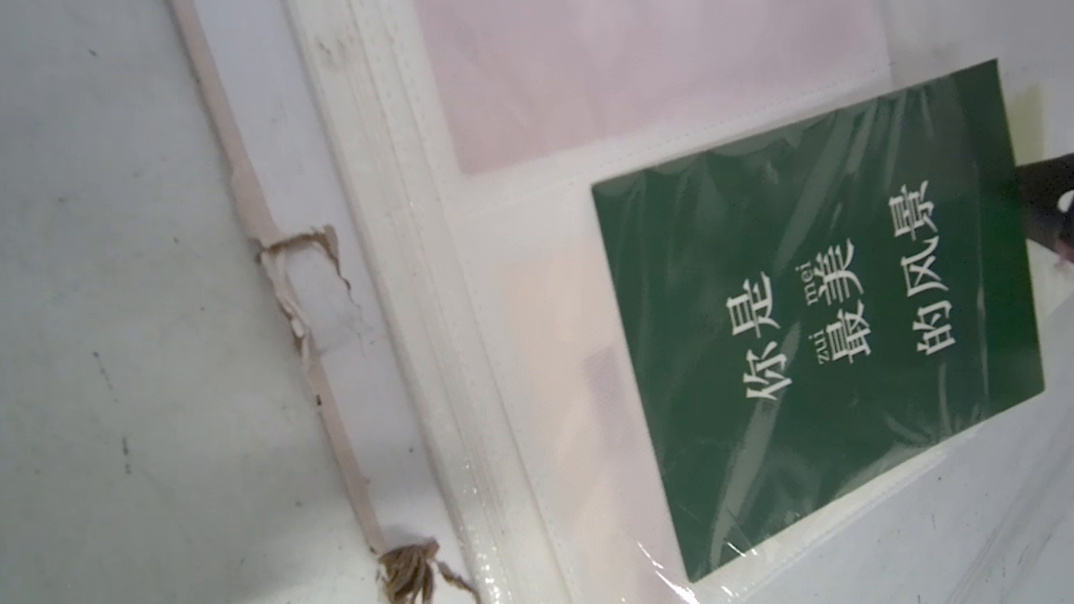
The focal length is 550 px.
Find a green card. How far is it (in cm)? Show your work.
Position in the image: (821, 273)
Endpoints: (782, 128), (888, 468)
Size in pixels = √((888 - 782)² + (468 - 128)²) = 356 px
True size ≈ 10.4 cm
Distance = focal length · true size / size in pixels = 550 · 10.4 / 356 = 16.1 cm
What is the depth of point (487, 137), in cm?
11.7
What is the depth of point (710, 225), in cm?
14.1
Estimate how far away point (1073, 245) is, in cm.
13.8
